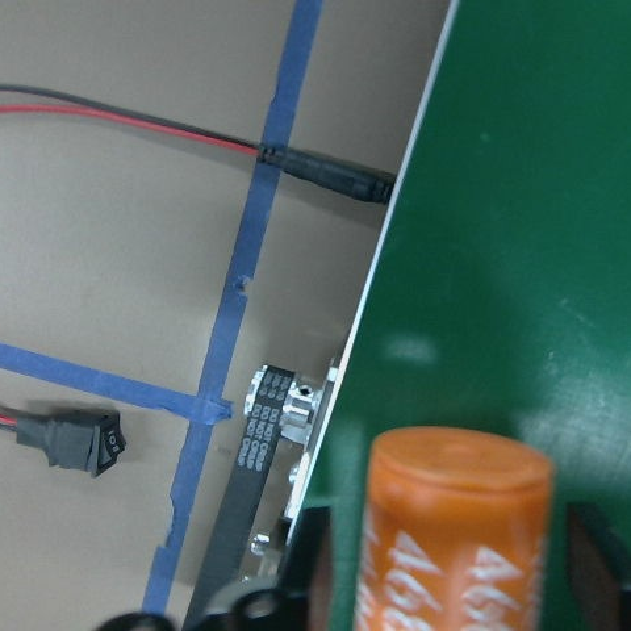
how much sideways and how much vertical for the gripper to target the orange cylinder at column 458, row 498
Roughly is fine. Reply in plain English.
Roughly 0 centimeters to the right and 2 centimeters up.
